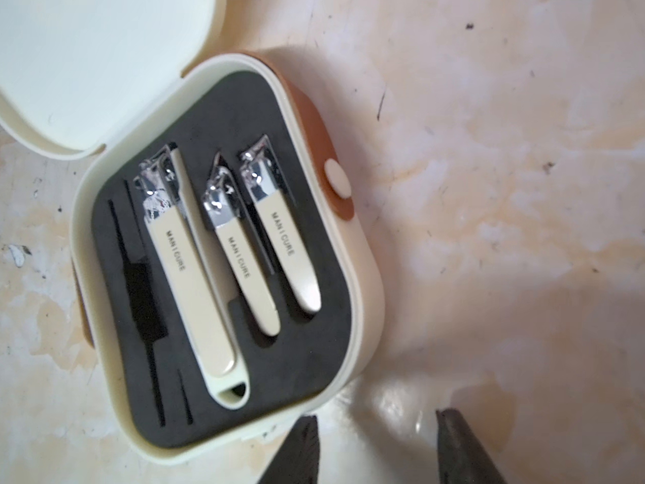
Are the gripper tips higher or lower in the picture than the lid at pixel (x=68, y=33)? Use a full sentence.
The gripper tips are lower in the picture.
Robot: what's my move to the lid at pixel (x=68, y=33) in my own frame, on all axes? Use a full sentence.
In the tool frame, the lid at pixel (x=68, y=33) is offset from the fingertips by 13.0 centimeters to the left, 9.9 centimeters up and 10.4 centimeters forward.
